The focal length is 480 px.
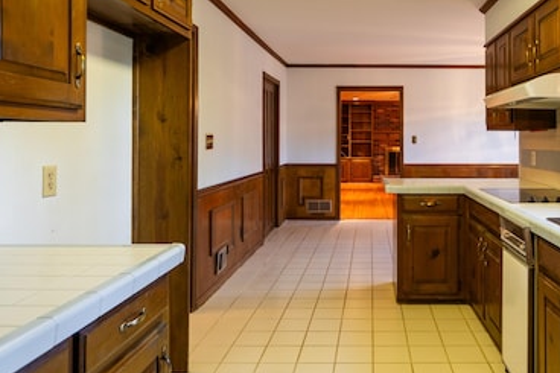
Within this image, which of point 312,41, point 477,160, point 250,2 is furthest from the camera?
point 477,160

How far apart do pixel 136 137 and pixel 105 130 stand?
0.26m

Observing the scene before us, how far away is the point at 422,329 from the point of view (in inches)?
122

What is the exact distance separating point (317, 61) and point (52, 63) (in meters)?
5.93

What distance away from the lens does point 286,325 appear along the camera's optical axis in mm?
3297

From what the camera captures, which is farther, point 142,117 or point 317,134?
point 317,134

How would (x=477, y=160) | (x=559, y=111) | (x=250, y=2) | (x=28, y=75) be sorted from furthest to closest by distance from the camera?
(x=477, y=160), (x=250, y=2), (x=559, y=111), (x=28, y=75)

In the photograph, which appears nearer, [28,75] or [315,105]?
[28,75]

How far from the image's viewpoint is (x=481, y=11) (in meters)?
3.99

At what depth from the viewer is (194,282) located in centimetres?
359

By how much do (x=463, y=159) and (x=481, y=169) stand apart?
1.10 feet

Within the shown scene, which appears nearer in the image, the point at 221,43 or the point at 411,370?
the point at 411,370

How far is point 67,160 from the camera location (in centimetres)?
217

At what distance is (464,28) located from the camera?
471cm

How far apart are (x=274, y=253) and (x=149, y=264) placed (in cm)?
402

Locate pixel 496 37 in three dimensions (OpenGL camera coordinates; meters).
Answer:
(1.73, 1.19, -3.56)

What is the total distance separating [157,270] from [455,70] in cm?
655

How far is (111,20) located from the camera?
7.65 ft

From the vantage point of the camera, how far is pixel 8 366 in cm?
90

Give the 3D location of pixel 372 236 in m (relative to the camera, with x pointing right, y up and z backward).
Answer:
(1.21, -0.65, -6.17)

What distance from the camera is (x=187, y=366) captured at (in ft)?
8.94

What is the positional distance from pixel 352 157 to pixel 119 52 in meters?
11.2

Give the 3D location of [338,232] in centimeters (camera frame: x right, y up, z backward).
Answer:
(82, -62, -653)
